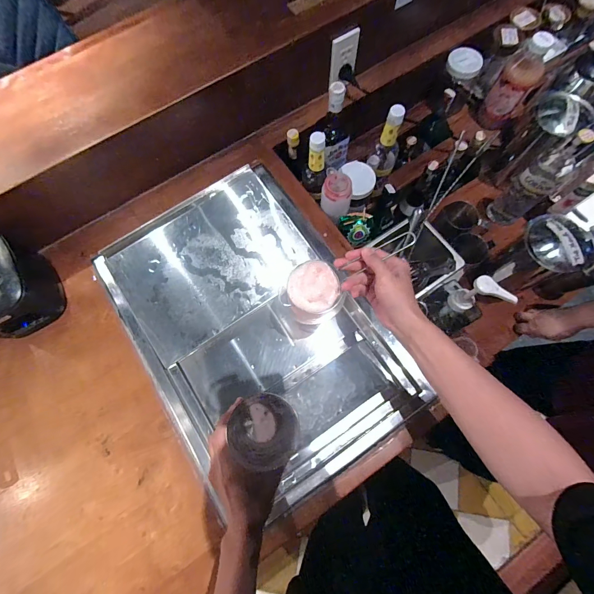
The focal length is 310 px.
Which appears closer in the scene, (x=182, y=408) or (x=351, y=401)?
(x=182, y=408)

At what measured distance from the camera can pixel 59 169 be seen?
0.593 meters

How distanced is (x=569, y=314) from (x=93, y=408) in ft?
3.180

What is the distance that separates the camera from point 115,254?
65.9 centimetres

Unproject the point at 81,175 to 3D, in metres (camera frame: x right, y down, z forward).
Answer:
(-0.429, -0.239, 0.628)

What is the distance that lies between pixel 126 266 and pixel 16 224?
19.1cm

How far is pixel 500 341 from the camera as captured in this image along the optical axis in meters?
0.749

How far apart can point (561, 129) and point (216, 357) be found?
2.812ft

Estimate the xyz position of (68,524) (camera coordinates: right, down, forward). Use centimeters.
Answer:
(-39.1, 39.0, 52.2)

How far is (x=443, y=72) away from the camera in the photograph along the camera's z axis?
0.826m

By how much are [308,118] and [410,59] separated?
34.2 cm

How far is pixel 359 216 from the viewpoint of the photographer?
27.81 inches

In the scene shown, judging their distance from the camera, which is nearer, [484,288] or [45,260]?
[484,288]

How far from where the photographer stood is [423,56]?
83.0 cm

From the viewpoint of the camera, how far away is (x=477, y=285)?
50.8 cm

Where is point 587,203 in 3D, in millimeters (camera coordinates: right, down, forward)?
(853, -272, 920)

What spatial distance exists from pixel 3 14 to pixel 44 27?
90mm

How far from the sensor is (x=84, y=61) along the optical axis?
63.0 cm

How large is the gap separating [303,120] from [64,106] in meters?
0.490

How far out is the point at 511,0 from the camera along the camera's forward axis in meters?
0.810

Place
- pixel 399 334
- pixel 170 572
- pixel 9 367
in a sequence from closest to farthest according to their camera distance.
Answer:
pixel 399 334, pixel 170 572, pixel 9 367

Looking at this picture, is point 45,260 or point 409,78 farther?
point 409,78

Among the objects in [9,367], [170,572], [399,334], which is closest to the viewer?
[399,334]
